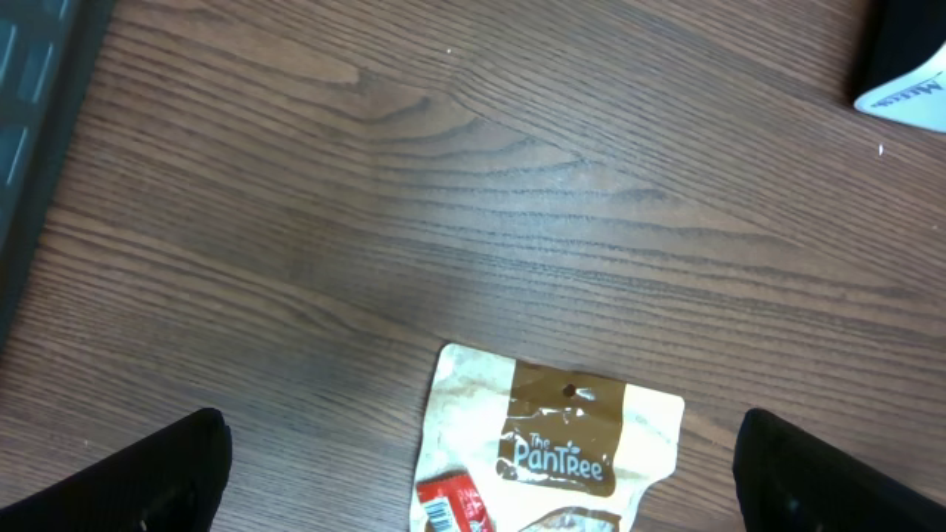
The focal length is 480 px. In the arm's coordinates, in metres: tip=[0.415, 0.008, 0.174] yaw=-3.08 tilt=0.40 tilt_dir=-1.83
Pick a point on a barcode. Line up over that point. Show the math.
Barcode: at (438, 510)
Spot straight below the gripper: (433, 302)
Gap right in the picture ≈ 0.002 m
Gap up in the picture ≈ -0.113 m
Picture right, in the arm's axes = (cos(yaw), sin(yaw)) = (cos(-3.08), sin(-3.08)) = (-0.998, -0.062)
Picture up, in the arm's axes = (-sin(yaw), cos(yaw)) = (0.062, -0.998)
Move = gap right × picture right + gap up × picture up = 0.002 × (-0.998, -0.062) + (-0.113) × (0.062, -0.998) = (-0.009, 0.113) m
Goal = tip + move = (0.415, 0.008) + (-0.009, 0.113) = (0.406, 0.121) m
Distance to move = √((-0.009)² + 0.113²) = 0.113 m
Already lined up (within 0.02 m)? 0.113 ≥ 0.02, so no
